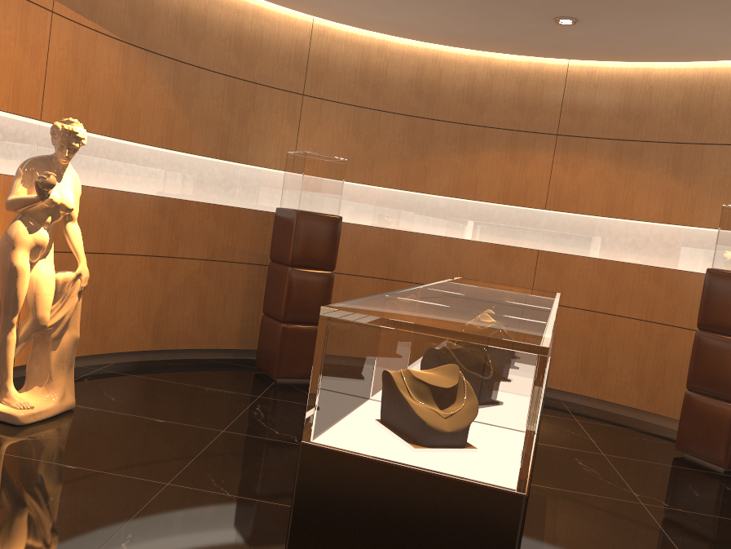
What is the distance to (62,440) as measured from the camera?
409cm

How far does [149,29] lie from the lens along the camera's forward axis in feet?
19.0

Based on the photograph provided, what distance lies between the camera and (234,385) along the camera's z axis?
5924 millimetres

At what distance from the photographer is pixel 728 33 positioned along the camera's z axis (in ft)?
18.5

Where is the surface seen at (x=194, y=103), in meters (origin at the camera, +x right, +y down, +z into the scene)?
(-1.49, -1.49, 6.25)

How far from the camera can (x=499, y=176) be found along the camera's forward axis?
7.32 metres

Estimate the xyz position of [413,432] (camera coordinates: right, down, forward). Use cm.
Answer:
(12, 41, 188)

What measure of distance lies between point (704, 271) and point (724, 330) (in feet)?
3.68

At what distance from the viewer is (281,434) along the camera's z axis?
4.80 meters

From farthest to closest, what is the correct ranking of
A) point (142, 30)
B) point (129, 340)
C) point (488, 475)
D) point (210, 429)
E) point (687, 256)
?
point (687, 256) → point (129, 340) → point (142, 30) → point (210, 429) → point (488, 475)

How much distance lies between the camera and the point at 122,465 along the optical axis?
385 centimetres

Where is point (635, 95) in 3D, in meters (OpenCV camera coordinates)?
(2.56, -1.70, 6.90)

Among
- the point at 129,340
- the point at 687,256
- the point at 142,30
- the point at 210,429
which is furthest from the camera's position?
the point at 687,256

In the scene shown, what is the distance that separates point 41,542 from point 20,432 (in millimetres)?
1390

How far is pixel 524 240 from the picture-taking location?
730cm

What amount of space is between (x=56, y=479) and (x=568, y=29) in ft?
16.8

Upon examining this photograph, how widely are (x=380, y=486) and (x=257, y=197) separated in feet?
17.0

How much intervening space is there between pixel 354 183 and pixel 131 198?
227cm

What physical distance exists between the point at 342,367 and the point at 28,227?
3.03 metres

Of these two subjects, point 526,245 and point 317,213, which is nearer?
point 317,213

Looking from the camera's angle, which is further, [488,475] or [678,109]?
[678,109]

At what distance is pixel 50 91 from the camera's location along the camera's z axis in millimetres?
5025

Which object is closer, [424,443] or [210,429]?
[424,443]
